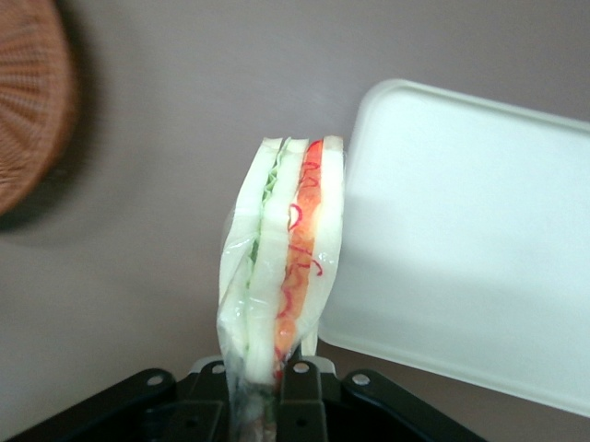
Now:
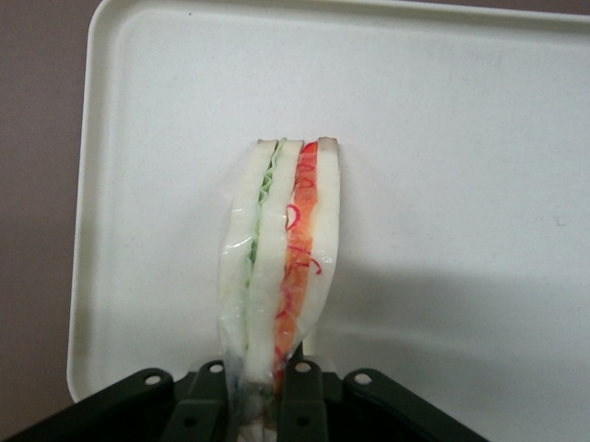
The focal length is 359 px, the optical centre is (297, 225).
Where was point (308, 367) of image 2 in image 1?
on the gripper
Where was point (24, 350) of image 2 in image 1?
hidden
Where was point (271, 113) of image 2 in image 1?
[461, 169]
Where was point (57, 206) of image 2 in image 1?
hidden
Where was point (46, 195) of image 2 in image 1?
hidden
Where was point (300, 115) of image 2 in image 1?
[479, 173]
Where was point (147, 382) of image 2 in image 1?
on the gripper
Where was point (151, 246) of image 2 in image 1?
[368, 238]
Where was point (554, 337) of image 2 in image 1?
out of view
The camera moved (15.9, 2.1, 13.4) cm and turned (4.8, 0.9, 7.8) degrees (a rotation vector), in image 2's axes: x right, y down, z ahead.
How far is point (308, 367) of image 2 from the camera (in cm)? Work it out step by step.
In image 1: it moves with the camera, so can't triangulate
Estimated depth ~ 11.8 cm
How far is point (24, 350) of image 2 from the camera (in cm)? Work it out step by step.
In image 1: hidden, so can't triangulate
Estimated depth ~ 23.5 cm
